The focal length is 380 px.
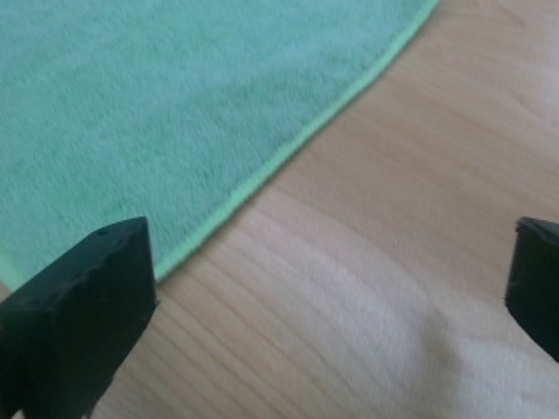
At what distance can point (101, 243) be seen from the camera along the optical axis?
0.075 metres

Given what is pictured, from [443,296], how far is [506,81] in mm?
109

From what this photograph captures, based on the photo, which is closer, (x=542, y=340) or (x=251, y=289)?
(x=542, y=340)

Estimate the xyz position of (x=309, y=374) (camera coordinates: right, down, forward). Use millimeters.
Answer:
(10, 53, 123)

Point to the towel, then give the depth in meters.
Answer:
[115, 104], 0.186 meters

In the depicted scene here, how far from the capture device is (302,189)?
0.508 ft

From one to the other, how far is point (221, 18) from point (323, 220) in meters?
0.134

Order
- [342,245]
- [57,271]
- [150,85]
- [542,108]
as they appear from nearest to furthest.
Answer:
1. [57,271]
2. [342,245]
3. [542,108]
4. [150,85]

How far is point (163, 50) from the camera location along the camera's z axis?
0.660ft

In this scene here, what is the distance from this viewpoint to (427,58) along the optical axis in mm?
182

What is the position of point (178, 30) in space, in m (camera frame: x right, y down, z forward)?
(-0.054, -0.096, 0.207)

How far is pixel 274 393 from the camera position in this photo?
0.122 meters

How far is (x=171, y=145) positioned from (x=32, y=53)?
108 mm

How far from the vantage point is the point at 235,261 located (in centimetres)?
14.3

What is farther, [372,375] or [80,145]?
[80,145]

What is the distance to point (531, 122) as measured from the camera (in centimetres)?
16.0

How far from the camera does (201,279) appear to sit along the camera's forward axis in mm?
141

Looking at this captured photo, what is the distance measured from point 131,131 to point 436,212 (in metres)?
0.136
